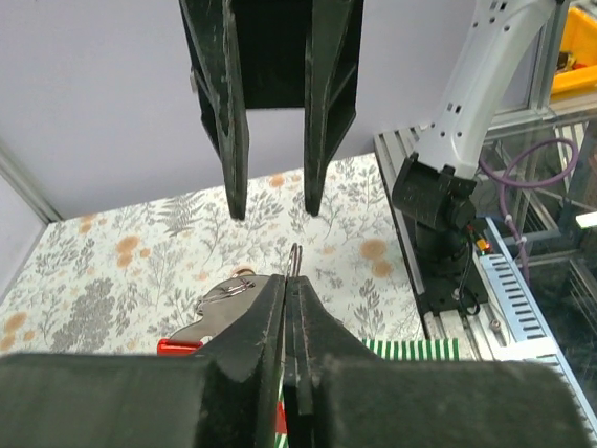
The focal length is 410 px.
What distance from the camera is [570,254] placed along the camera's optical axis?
515mm

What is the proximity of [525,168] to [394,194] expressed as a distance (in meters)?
0.289

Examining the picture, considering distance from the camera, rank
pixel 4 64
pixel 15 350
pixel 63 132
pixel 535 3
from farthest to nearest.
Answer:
pixel 63 132
pixel 4 64
pixel 15 350
pixel 535 3

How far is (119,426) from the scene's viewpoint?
2.9cm

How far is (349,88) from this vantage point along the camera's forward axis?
0.186m

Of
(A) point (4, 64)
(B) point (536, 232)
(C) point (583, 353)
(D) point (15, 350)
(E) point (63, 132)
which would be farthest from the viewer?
(E) point (63, 132)

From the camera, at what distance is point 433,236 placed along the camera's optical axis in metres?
0.510

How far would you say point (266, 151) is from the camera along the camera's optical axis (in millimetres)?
812

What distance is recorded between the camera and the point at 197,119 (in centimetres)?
77.5

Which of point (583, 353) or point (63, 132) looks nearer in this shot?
point (583, 353)

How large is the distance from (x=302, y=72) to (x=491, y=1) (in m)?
0.330

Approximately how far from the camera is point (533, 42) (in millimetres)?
690

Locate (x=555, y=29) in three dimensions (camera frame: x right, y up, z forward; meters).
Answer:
(0.412, 0.311, 0.656)

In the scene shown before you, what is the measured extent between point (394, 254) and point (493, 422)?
22.37 inches

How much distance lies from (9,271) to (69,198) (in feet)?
0.637

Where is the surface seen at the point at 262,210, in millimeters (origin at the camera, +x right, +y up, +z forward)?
(-64, 23, 727)

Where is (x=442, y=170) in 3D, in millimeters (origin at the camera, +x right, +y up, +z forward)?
(159, 60, 452)

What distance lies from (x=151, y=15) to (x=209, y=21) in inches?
23.71

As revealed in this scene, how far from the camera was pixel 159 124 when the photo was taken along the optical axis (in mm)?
776

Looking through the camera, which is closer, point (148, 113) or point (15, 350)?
point (15, 350)

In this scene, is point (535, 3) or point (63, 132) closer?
point (535, 3)

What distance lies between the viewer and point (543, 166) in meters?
0.631
